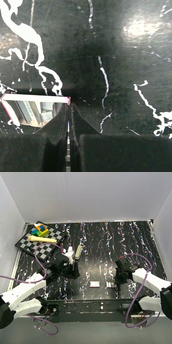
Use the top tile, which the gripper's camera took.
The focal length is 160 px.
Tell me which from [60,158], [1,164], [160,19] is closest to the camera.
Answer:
[1,164]

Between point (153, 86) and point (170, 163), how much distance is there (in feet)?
0.373

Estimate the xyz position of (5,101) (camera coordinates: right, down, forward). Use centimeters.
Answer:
(-7.7, 1.5, 14.6)

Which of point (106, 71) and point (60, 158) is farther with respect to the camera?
point (106, 71)

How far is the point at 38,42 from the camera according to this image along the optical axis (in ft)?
0.407

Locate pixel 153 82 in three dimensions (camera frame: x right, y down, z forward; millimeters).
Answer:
(54, -3, 135)

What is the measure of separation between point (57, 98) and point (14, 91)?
4.7cm

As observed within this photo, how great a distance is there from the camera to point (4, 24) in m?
0.118

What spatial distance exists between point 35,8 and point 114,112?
0.113 metres

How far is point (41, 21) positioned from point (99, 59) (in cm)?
5.3

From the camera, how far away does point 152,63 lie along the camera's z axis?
12.6 centimetres

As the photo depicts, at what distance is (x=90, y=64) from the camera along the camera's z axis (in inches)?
5.16

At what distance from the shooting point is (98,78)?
0.452 ft

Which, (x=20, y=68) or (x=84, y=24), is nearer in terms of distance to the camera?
(x=84, y=24)

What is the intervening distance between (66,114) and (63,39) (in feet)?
0.185

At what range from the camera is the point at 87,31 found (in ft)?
0.382

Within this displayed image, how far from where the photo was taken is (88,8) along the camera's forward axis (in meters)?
0.108

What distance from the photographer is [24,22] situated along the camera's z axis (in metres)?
0.116

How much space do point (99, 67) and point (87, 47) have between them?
0.019 meters

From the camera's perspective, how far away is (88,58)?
0.420ft

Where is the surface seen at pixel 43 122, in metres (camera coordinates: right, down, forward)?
(-0.046, 0.039, 0.166)

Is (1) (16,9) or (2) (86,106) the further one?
(2) (86,106)

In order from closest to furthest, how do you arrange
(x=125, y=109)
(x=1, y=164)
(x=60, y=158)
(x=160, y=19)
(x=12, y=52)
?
(x=1, y=164)
(x=60, y=158)
(x=160, y=19)
(x=12, y=52)
(x=125, y=109)
